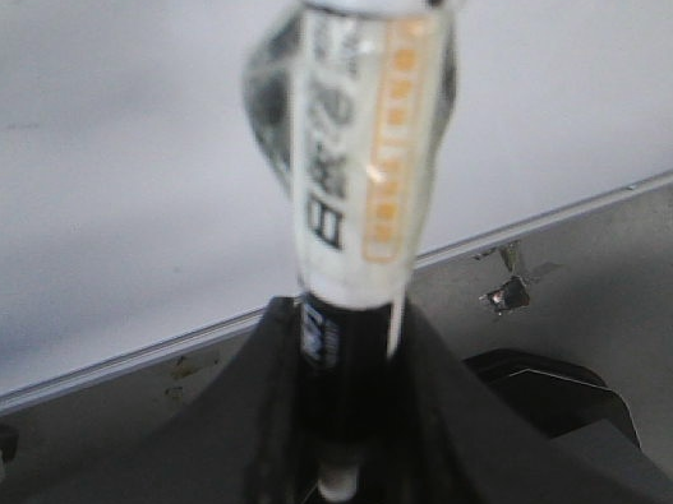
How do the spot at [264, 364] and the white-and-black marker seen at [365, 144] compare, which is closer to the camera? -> the white-and-black marker seen at [365, 144]
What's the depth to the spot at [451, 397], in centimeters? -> 8 cm
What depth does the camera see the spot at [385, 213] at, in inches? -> 3 in
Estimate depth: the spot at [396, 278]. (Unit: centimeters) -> 8 cm
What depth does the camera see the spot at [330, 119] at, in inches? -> 3 in
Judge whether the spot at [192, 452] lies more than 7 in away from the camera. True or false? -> false
